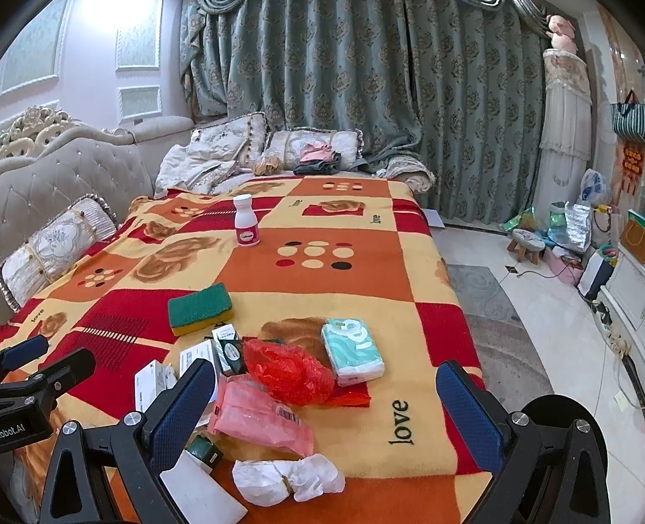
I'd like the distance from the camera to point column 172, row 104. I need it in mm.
1695 mm

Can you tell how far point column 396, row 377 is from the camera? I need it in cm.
26.5 cm

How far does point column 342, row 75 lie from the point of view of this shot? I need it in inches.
59.5 in

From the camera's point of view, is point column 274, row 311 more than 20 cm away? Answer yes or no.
yes

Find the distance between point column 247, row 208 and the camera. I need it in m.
0.525 m

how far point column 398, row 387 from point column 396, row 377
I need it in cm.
1.4 cm

